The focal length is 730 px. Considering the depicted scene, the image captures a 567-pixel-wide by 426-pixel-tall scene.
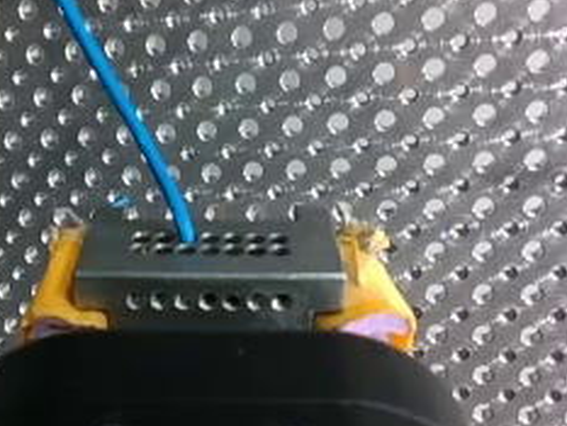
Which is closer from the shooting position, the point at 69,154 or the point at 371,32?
the point at 371,32

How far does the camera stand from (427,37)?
0.308m

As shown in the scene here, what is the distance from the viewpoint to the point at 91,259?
4.61 inches

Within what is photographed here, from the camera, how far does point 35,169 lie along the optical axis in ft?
1.153

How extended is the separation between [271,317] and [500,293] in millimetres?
240

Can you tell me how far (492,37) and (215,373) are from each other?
0.256 m

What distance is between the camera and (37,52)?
33.7 centimetres

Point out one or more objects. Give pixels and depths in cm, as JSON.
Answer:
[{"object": "perforated metal table", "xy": [524, 93], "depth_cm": 30.9}, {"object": "grey rectangular metal connector", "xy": [205, 251], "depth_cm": 12.2}]

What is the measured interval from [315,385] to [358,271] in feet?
0.153

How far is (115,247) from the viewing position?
12.0 cm

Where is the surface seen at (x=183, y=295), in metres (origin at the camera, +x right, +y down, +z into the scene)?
(-0.016, 0.013, 0.117)

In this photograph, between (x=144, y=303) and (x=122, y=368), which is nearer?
(x=122, y=368)

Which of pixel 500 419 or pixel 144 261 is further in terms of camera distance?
pixel 500 419

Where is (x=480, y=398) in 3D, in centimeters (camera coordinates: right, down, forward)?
(9.1, 8.6, 35.4)

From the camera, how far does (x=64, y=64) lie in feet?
1.092

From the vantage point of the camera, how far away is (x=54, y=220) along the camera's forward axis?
1.177ft

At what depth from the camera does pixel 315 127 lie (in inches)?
12.82

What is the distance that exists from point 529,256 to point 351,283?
0.226 meters
